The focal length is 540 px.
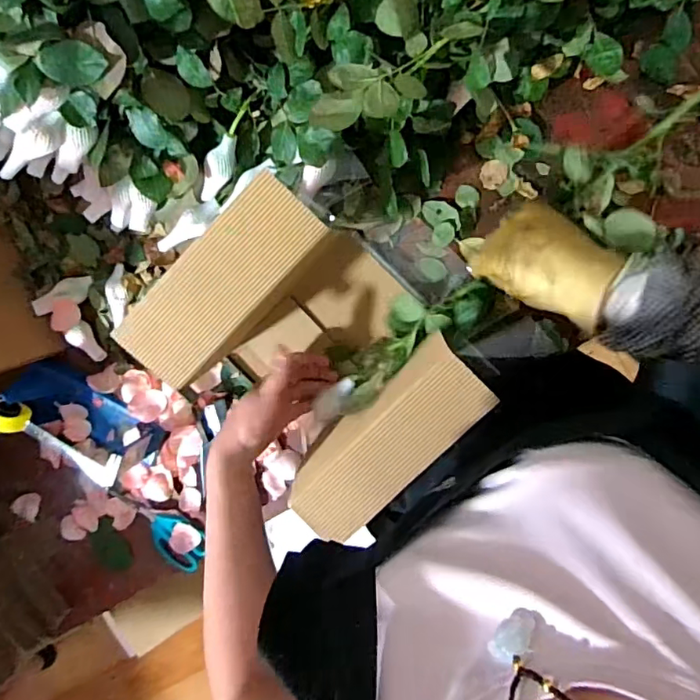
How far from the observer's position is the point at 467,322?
54.6 centimetres

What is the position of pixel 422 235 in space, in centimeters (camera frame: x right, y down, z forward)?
(8.7, -13.9, 64.4)

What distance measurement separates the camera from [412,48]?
0.49 metres

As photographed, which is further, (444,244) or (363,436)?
(444,244)

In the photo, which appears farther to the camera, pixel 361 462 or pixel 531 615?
pixel 361 462

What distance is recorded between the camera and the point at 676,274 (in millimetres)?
421

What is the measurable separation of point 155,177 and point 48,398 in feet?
1.13

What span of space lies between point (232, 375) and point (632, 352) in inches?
18.61

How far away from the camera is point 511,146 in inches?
23.83

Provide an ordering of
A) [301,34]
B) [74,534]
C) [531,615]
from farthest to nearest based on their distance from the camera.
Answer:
[74,534], [301,34], [531,615]

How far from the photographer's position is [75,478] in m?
0.79

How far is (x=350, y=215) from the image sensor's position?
58.3cm

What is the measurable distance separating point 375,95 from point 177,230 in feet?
0.95

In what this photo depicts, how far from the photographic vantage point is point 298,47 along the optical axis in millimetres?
486

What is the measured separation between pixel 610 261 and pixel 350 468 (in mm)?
293

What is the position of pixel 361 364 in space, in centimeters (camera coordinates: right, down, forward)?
(1.4, 1.5, 63.9)

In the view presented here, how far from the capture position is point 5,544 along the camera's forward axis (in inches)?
30.12

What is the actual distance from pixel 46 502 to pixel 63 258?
0.35 m

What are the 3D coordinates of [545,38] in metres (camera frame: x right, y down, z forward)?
(0.196, -0.313, 0.519)

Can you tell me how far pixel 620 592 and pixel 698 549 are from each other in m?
0.04

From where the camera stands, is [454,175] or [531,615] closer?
[531,615]

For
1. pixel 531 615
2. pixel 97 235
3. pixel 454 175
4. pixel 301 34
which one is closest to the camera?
pixel 531 615

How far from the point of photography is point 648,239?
46.4cm
